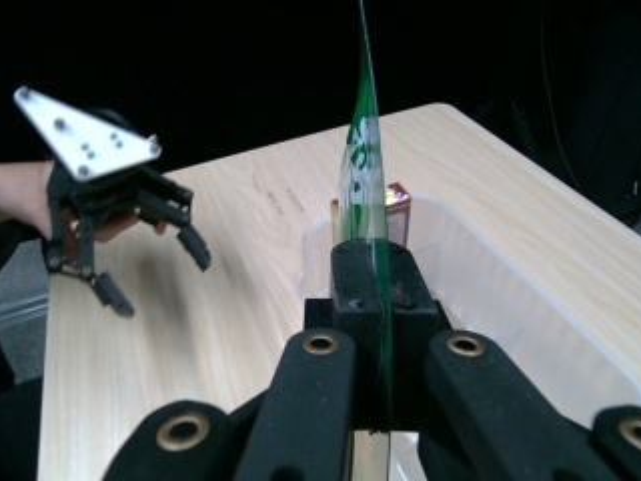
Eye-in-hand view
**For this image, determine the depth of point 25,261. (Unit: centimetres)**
approximately 147.0 cm

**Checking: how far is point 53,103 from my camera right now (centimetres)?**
approximately 30.1 cm

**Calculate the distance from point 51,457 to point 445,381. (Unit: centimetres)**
approximately 38.0 cm

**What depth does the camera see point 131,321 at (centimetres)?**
approximately 42.5 cm

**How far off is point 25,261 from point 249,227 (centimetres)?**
approximately 132.5 cm

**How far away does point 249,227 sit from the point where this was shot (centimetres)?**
approximately 51.6 cm

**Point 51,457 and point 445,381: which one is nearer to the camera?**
point 445,381

